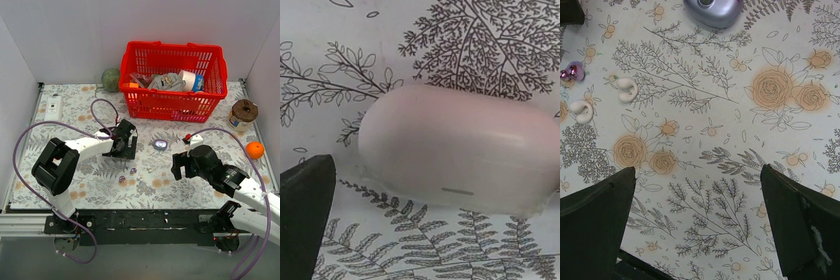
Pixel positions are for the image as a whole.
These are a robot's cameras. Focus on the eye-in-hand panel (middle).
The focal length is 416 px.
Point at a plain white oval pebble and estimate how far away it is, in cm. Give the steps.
Pixel: (462, 148)
Edge pixels: (452, 206), (473, 94)
Span in pixels = √((473 − 452)² + (206 − 94)²) = 114 px
Actual span ≈ 3.7 cm
Depth = focal length × actual span / span in pixels = 416 × 3.7 / 114 = 13.5 cm
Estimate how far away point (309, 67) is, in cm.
14.0
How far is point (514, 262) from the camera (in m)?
0.172
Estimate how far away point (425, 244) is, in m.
0.171
